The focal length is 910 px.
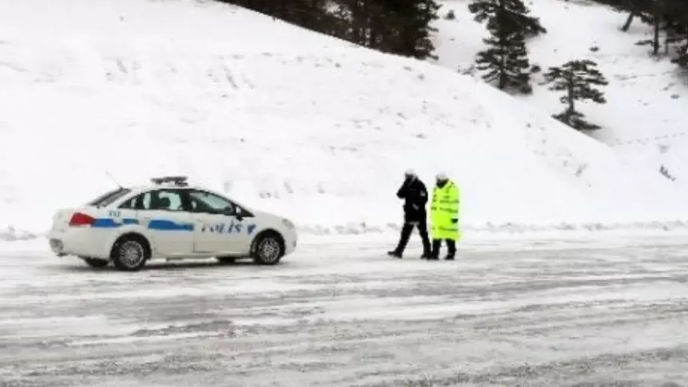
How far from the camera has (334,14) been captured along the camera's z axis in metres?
53.1

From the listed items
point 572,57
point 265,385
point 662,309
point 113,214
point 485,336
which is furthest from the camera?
point 572,57

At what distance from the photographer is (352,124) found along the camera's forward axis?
29742 millimetres

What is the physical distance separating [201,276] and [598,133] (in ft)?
139

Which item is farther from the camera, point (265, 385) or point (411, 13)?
point (411, 13)

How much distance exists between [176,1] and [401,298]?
2812 centimetres

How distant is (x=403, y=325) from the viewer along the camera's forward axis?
983 centimetres

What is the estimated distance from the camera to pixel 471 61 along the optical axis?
206 ft

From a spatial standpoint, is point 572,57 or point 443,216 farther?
point 572,57

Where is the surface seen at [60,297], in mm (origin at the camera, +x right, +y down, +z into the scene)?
(-3508, 1290, 11246)

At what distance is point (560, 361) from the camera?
8.18 m

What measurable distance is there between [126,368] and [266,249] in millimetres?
8314

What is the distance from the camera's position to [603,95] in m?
57.0

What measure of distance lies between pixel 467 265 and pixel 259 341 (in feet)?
26.0

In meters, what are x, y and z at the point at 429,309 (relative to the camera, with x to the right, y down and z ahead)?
(1.03, 1.40, 11.00)

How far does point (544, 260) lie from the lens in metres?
17.2

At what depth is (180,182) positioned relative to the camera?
1539 centimetres

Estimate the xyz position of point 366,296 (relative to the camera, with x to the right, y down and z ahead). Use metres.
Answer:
(0.29, 1.35, 12.00)

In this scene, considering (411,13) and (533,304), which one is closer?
(533,304)

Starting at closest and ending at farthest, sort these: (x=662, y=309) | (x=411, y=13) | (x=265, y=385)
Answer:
(x=265, y=385)
(x=662, y=309)
(x=411, y=13)

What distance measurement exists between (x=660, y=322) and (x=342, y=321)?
361 centimetres

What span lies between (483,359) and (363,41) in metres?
42.1

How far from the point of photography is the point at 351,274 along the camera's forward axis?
14300mm
